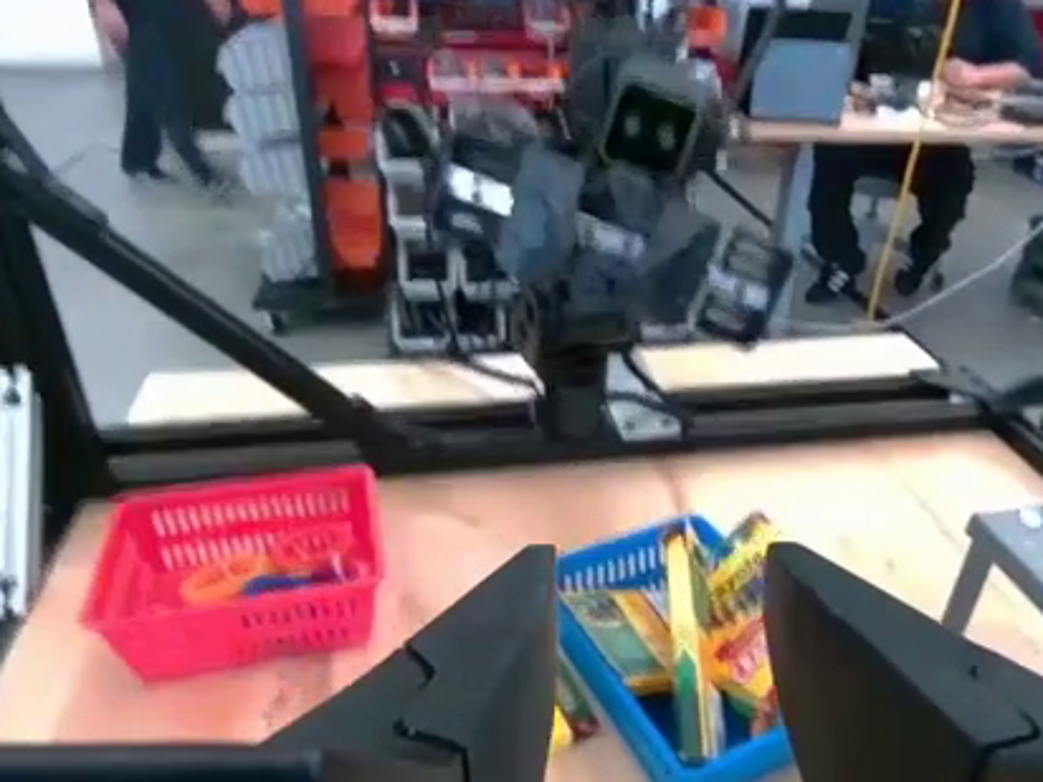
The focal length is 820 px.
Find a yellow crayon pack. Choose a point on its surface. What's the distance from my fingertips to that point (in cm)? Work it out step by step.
Where the fingertips would meet: at (658, 575), depth: about 10.9 cm
Yellow crayon pack: at (702, 727), depth: about 36.0 cm
Ahead = object depth - fingertip depth = 36.0 - 10.9 = 25.1 cm
Right of the fingertips: about 4.4 cm
Down from the fingertips: about 11.0 cm
Distance = sqrt(ahead^2 + right^2 + down^2) = sqrt(25.1^2 + 4.4^2 + 11.0^2) = 27.8 cm
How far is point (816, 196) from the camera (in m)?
2.795
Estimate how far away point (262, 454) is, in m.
0.615
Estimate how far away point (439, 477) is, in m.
0.625
